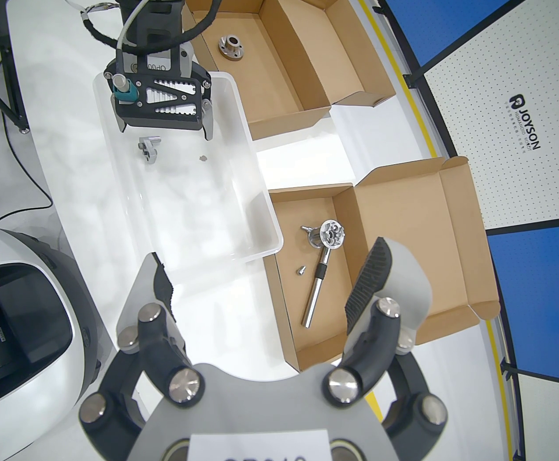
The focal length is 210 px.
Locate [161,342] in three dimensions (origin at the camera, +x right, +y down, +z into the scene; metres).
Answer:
(-0.040, 0.038, 0.069)

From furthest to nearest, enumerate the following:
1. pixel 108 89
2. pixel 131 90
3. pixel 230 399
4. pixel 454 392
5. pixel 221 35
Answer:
1. pixel 454 392
2. pixel 221 35
3. pixel 108 89
4. pixel 131 90
5. pixel 230 399

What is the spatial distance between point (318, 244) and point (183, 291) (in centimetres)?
27.2

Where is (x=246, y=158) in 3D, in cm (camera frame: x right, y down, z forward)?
(-5.6, -11.5, 33.9)

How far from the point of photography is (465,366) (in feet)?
4.44

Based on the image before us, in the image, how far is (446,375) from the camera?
1272 millimetres

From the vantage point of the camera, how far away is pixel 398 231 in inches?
18.00

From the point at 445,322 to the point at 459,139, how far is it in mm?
1540

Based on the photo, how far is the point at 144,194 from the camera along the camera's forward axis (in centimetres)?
34.3

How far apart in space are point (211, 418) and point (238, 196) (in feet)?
1.24

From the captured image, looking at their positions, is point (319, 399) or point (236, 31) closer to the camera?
point (319, 399)

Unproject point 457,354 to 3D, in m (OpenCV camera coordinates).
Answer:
(1.165, 0.815, 1.329)

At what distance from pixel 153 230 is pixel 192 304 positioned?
141mm

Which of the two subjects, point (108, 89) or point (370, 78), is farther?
point (370, 78)

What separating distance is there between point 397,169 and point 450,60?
1542mm

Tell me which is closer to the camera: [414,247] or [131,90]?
[131,90]

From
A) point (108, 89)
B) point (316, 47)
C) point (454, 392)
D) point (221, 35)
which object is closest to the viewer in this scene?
point (108, 89)

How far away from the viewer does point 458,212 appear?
0.46m

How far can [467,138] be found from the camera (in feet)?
4.44

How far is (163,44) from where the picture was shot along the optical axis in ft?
0.49

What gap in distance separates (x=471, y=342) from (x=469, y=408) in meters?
0.46

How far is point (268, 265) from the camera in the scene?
0.39 meters

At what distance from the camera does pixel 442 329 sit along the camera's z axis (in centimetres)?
40.9
